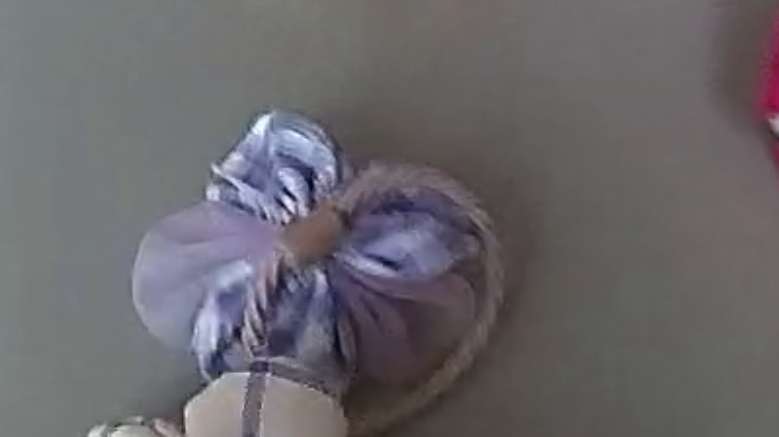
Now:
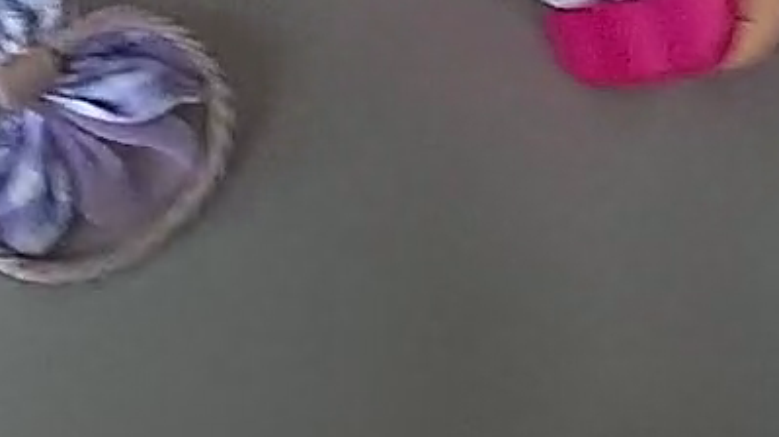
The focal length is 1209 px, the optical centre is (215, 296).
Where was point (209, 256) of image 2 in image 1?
[488, 407]
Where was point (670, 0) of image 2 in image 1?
out of view
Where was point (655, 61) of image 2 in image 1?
out of view
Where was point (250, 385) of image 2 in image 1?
out of view
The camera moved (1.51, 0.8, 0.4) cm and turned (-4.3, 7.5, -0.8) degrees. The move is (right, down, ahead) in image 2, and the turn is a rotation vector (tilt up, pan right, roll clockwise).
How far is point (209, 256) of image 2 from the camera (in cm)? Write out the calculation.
In image 1: (488, 407)
Lens distortion: small
Corrected for the turn = (488, 407) rotated by (4.3, -7.5, 0.8) degrees = (324, 317)
Disparity in x = 324 - 209 = 115 px
Pixels from centre = 324 - 215 = 109 px
Depth = (focal length × move right - pixels from centre × move ahead) / disparity = (1209 × 1.51 - 109 × 0.4) / 115 = (1825.59 - 43.6) / 115 = 1781.99 / 115 = 15.5 cm
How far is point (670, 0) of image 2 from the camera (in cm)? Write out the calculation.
In image 1: out of view, so can't triangulate
Depth ≈ 14.9 cm
